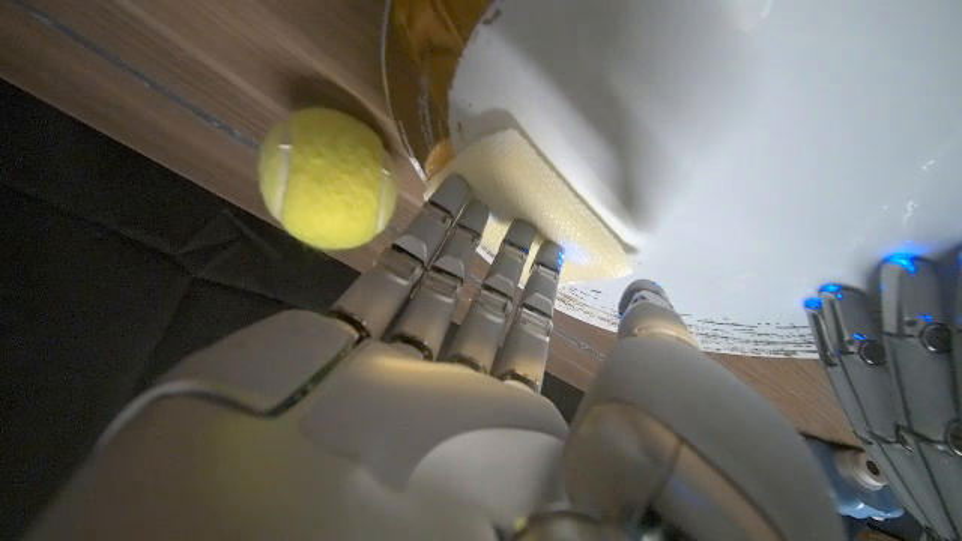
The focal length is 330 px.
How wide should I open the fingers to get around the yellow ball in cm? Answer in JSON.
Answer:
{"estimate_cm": 5.7}
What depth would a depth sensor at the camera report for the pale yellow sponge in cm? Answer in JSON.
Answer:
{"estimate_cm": 12.9}
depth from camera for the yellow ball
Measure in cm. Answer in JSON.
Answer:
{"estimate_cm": 14.0}
